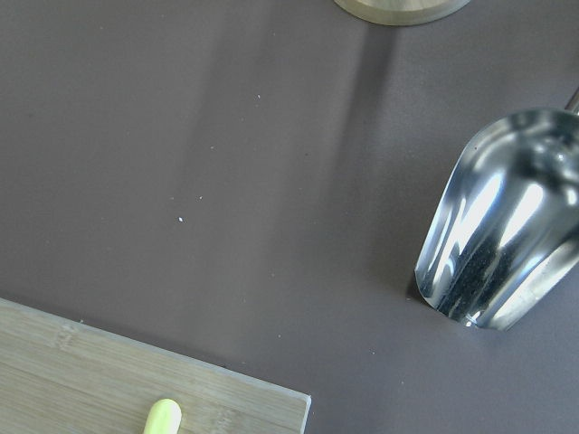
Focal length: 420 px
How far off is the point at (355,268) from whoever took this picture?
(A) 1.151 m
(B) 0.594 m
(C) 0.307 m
C

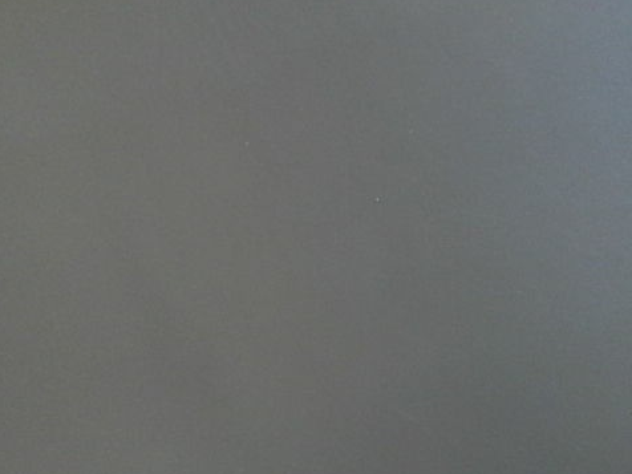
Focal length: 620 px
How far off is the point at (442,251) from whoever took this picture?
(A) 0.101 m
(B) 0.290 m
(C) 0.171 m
B

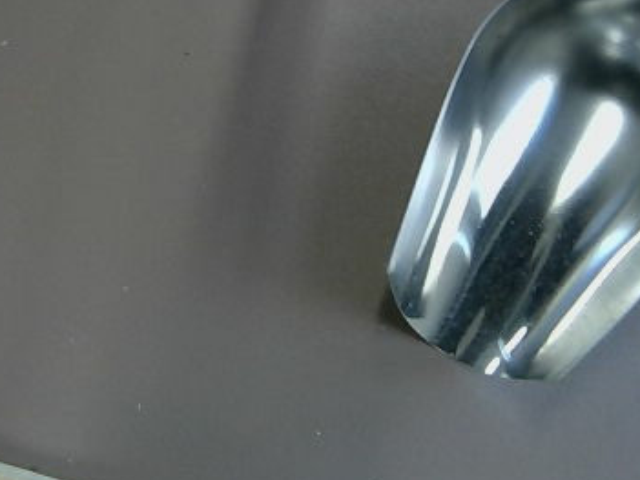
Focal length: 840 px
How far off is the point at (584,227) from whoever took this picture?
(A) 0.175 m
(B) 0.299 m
B

